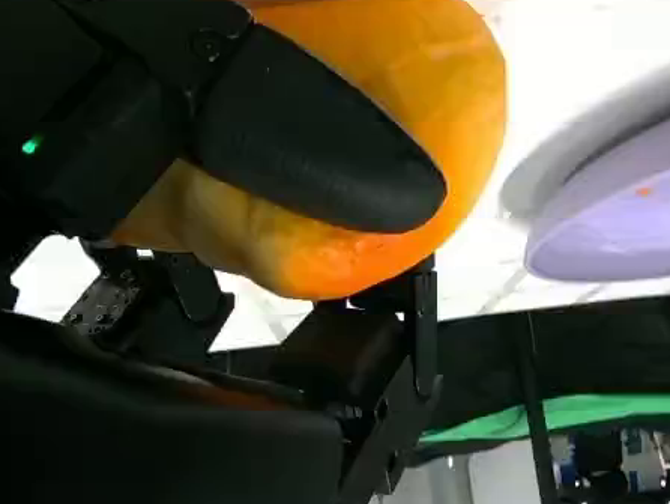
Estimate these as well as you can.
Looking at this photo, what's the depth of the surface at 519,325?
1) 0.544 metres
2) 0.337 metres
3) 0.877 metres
3
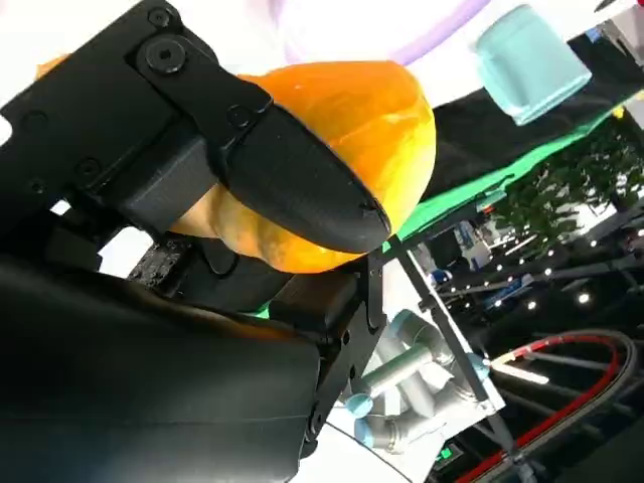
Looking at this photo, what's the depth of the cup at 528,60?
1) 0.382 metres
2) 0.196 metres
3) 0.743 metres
1
